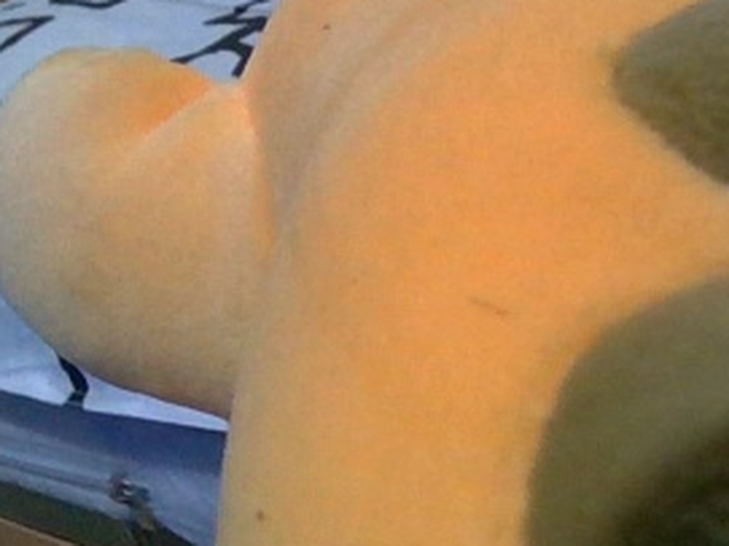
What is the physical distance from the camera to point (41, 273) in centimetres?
13.6

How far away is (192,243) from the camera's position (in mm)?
122

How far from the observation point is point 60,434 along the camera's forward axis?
37.9 centimetres

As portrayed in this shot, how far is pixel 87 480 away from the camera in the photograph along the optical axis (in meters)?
0.380

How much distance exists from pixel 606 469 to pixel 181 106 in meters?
0.089

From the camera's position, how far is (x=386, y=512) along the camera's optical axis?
0.073 metres

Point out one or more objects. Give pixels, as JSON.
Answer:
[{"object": "plush animal", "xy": [517, 205]}]

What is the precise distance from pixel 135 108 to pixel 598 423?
90 mm

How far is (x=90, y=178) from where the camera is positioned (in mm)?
134

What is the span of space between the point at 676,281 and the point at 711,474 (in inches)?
0.53

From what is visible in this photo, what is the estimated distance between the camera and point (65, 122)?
14.0 cm

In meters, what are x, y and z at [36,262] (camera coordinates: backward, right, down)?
(-0.136, -0.040, -0.002)

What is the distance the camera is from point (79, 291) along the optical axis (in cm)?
13.2

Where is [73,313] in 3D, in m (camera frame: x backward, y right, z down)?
(-0.134, -0.034, 0.005)
